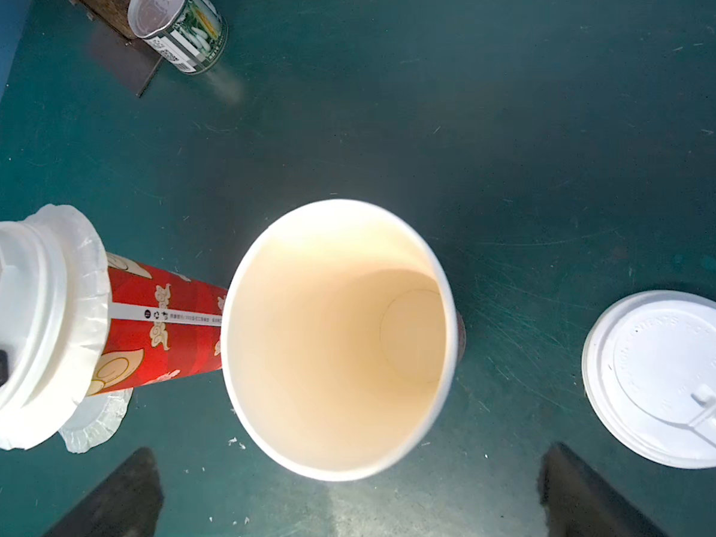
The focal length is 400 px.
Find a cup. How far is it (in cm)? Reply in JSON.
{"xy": [294, 311], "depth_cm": 18.4}
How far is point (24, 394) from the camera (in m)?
0.181
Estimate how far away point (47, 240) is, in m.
0.197
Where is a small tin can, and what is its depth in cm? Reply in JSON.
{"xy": [174, 17], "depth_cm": 38.0}
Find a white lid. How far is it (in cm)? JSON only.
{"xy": [682, 382], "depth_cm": 22.3}
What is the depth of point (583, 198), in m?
0.275
